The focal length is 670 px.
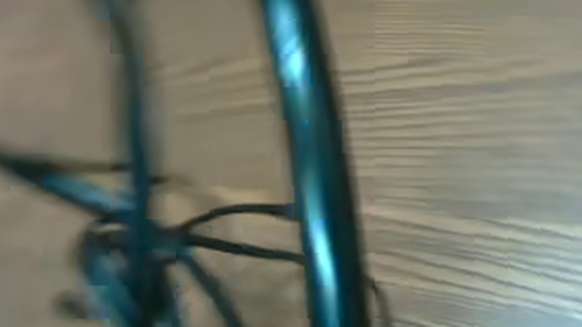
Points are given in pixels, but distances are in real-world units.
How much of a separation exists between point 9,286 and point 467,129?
38.0 centimetres

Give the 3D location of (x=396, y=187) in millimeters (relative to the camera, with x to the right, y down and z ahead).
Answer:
(71, 16, 443)

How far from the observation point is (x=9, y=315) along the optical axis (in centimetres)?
54.2

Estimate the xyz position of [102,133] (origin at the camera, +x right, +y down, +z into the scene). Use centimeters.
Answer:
(-15.9, -2.5, 60.2)

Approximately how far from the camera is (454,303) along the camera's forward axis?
1.267ft

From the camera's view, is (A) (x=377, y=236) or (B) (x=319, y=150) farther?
(A) (x=377, y=236)

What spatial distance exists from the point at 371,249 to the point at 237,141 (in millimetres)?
152

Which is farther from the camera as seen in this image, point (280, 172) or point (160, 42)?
point (160, 42)

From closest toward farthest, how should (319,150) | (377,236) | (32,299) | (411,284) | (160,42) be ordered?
(319,150)
(411,284)
(377,236)
(32,299)
(160,42)

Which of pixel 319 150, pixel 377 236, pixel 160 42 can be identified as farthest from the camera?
pixel 160 42

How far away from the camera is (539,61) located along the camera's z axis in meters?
0.44

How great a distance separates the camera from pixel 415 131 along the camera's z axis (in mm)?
458

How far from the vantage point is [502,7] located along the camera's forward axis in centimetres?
47.8

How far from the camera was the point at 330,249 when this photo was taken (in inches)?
2.65

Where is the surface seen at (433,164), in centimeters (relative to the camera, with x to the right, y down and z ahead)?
(9.6, 0.1, 43.9)

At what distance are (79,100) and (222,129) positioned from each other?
0.17m

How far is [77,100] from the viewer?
63.8cm

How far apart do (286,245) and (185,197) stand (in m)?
0.10

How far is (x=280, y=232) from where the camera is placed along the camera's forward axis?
0.47m

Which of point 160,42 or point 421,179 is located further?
point 160,42

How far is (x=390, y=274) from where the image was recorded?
414 millimetres

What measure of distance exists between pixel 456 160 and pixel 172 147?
23.5 centimetres

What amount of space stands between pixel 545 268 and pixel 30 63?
1.783 ft
